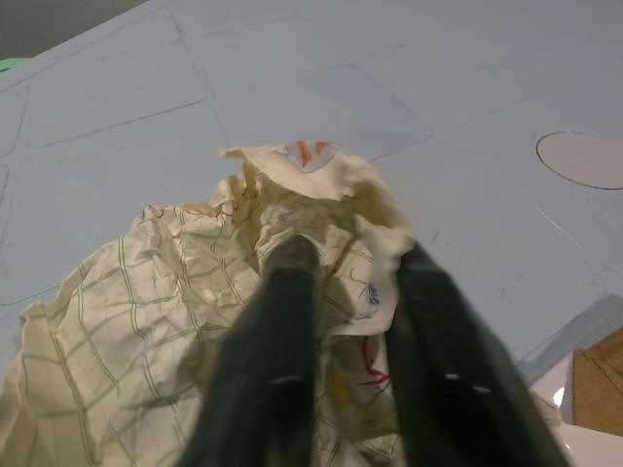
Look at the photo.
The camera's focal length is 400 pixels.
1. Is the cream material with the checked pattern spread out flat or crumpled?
It is crumpled.
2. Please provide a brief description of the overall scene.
A cream cloth with a green checked pattern and some coloured markings lies in a heap on a greyish-blue surface. Two dark gripper fingers appear out of focus in front of it. A pinkish oval is visible at the right, with a brown and white item near the lower right corner.
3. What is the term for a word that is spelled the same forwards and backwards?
Such a word is called a palindrome.
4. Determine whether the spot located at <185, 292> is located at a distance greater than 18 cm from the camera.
no
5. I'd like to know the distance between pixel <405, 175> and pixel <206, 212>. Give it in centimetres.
From pixel <405, 175> to pixel <206, 212> it is 10.5 cm.
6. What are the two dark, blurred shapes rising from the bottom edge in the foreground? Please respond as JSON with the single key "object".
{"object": "gripper fingers"}
